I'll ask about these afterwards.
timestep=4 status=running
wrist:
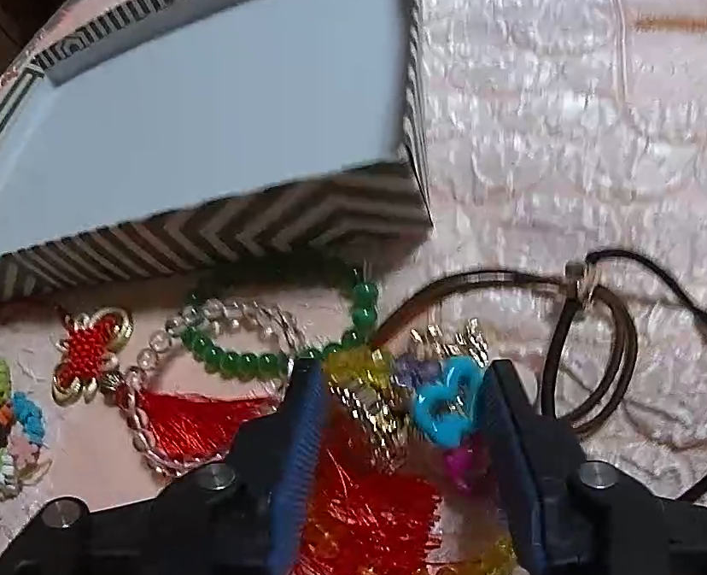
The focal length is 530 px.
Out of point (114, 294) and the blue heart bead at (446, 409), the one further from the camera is point (114, 294).
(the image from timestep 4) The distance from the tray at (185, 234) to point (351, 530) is 4.2 inches.
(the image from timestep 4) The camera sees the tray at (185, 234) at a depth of 6.8 inches.
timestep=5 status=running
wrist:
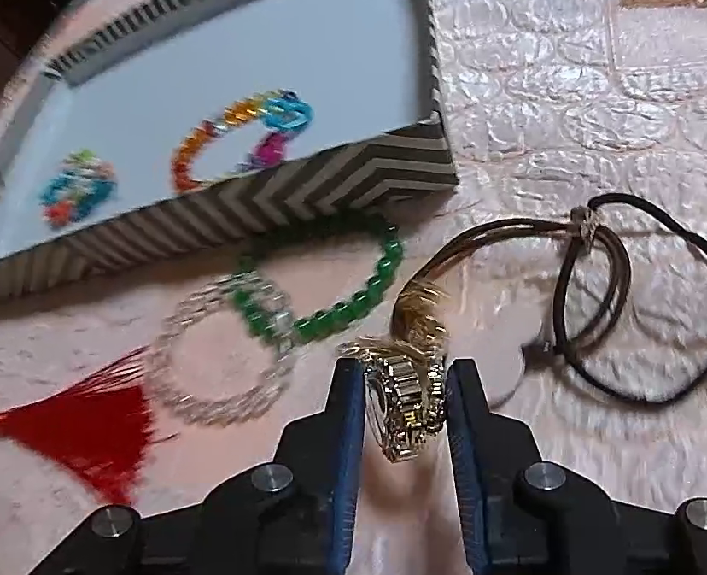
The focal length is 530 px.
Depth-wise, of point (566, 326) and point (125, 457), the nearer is point (566, 326).
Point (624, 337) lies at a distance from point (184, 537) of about 5.2 inches.
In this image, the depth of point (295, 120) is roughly 9.6 inches.
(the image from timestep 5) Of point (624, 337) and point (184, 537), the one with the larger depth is point (624, 337).
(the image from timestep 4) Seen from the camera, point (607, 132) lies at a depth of 6.4 inches.
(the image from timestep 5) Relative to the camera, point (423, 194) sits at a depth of 7.6 inches.
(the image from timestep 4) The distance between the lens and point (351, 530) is 5.1 inches.
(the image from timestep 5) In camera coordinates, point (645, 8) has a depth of 7.9 inches.
